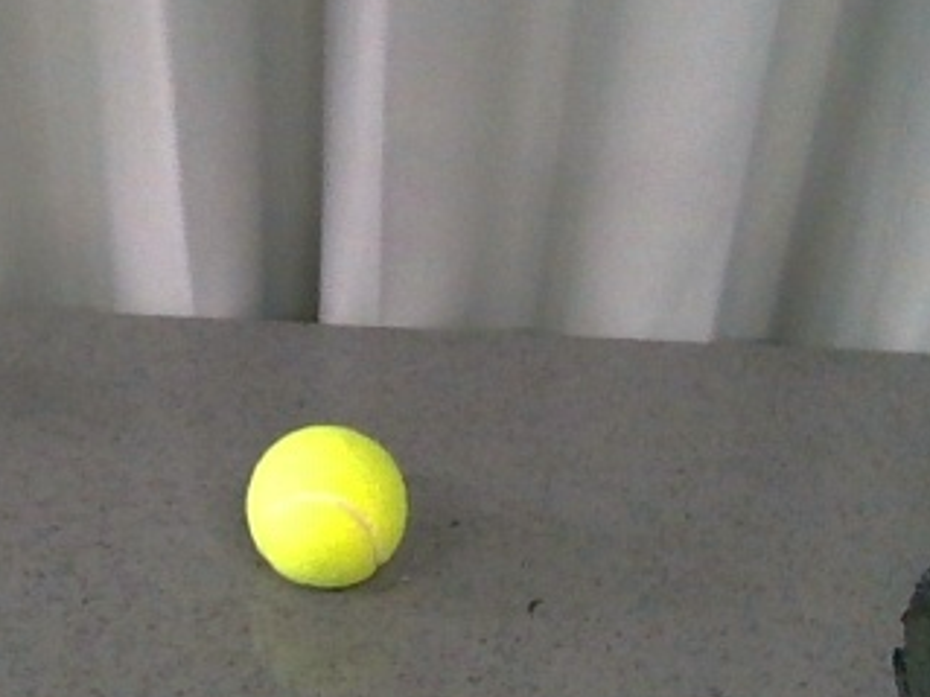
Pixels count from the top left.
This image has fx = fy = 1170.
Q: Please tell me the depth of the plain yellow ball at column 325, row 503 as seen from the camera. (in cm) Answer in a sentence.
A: From the lens, the plain yellow ball at column 325, row 503 is about 46.4 cm away.
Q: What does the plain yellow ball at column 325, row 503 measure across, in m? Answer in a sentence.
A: The breadth of the plain yellow ball at column 325, row 503 is about 0.068 m.
